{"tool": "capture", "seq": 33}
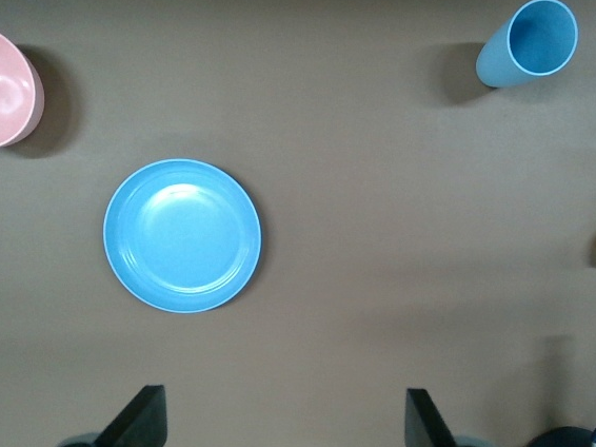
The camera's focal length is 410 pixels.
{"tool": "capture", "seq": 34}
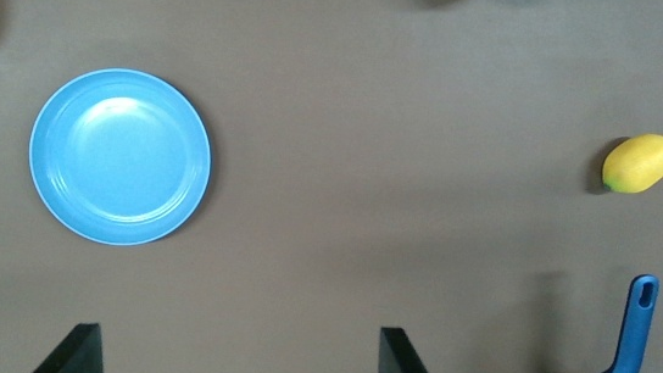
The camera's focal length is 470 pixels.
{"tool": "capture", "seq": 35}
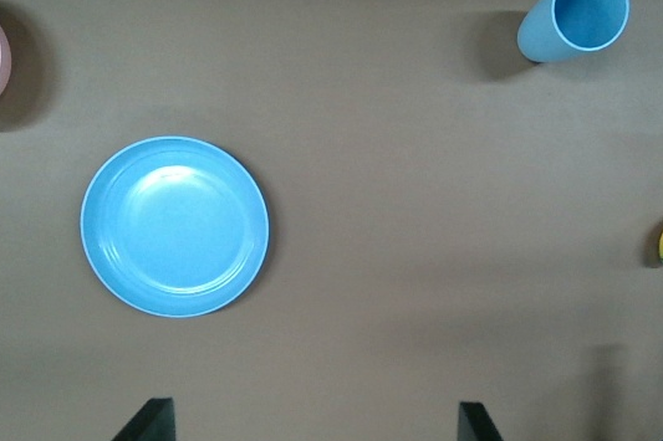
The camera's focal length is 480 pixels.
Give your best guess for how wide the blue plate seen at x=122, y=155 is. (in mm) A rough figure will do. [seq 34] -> roughly 200 millimeters
